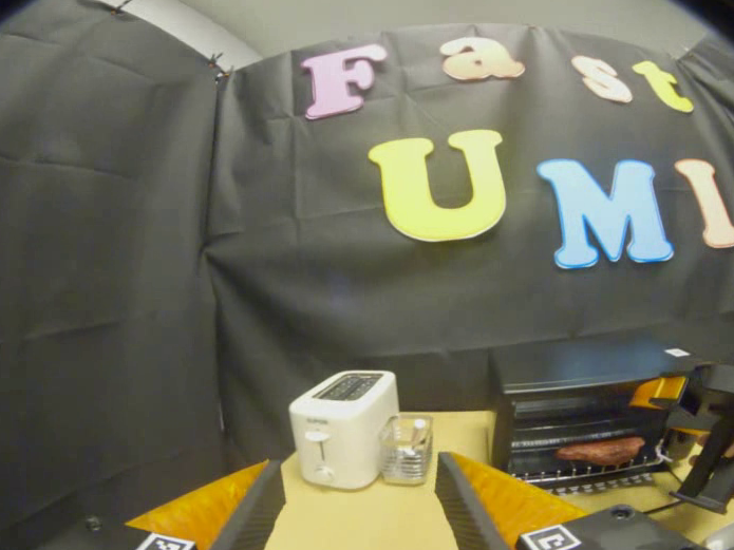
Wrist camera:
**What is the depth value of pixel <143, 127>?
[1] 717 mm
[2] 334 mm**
1

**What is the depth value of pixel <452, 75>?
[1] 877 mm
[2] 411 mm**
1

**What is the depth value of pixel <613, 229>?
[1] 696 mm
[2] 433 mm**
1

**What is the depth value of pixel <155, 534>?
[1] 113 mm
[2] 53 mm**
2

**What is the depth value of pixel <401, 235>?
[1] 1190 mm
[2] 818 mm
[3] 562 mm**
2

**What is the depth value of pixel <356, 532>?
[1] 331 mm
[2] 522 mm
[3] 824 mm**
1

